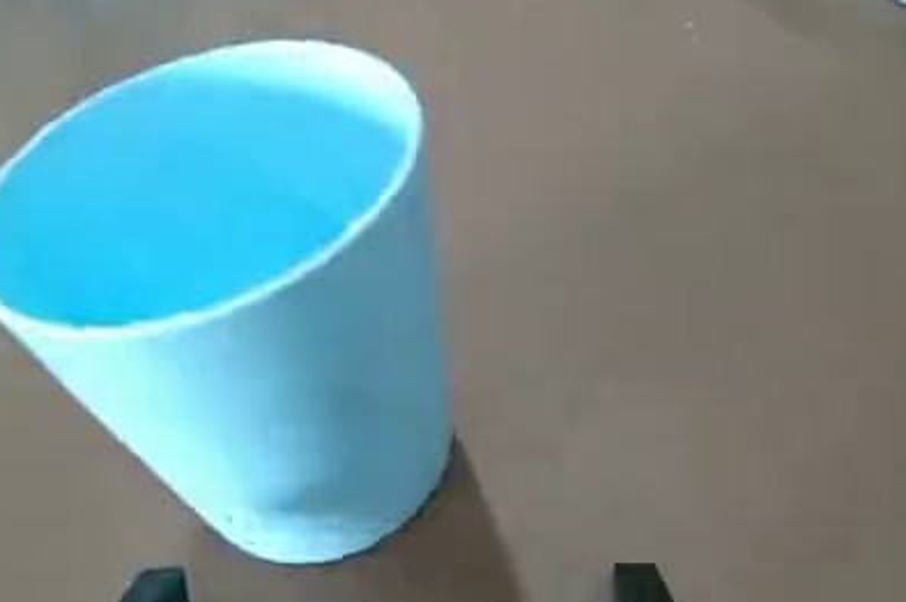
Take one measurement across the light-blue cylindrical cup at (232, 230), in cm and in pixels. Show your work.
Actual size ~ 9.5 cm
Opposite edges: (95, 95), (449, 443)
Apparent size = sqrt((449 - 95)**2 + (443 - 95)**2) = 496 px
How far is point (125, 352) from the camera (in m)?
0.12
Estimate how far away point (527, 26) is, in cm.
32.7
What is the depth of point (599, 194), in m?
0.25
